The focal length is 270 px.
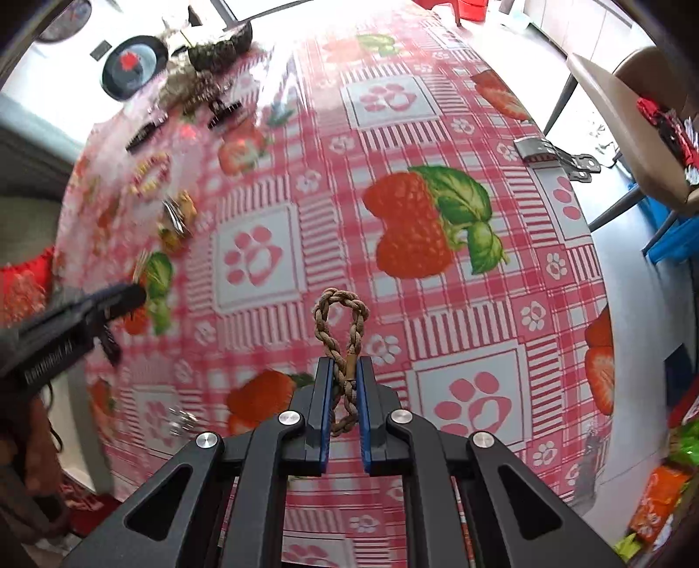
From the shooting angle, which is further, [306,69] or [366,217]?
[306,69]

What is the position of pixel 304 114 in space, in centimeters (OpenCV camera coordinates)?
(-3.3, -16.2, 19.5)

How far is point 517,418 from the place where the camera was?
0.127 metres

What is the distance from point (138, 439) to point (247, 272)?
216 mm

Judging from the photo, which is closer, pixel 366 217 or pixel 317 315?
pixel 317 315

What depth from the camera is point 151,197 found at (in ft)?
0.747

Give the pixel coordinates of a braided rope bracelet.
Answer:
[343, 323]

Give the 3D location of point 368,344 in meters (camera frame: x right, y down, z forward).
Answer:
(0.015, 0.027, 0.153)

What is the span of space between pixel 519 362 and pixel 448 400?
0.049 m

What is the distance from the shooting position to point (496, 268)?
14.4 centimetres

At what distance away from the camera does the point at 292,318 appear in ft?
0.547

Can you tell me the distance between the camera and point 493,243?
14.7 cm

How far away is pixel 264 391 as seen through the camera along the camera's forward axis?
16.3 cm

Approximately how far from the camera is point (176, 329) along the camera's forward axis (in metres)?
0.188

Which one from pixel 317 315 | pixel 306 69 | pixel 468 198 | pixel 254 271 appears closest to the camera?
pixel 317 315

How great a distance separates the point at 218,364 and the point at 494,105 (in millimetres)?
309

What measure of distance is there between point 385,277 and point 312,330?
0.055 m

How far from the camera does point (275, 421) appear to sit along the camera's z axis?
0.072 meters
